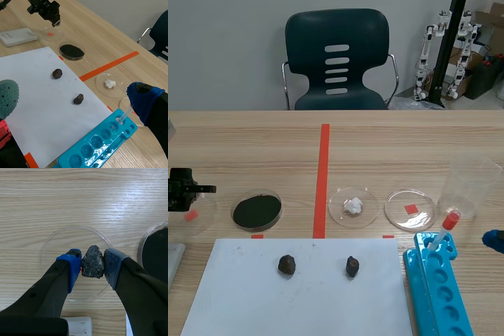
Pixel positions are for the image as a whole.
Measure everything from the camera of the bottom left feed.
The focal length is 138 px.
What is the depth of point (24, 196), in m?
0.17
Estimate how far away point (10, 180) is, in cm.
17.2
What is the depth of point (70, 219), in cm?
17.1
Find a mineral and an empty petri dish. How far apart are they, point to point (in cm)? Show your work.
Mineral: at (92, 259), depth ≈ 13.4 cm
Empty petri dish: at (51, 243), depth ≈ 17.0 cm
Difference in the image plane ≈ 5.1 cm
Depth difference = 17.0 − 13.4 = 3.6 cm
Distance = √(difference in the image plane² + depth difference²) = √(5.1² + 3.6²) = 6.2 cm
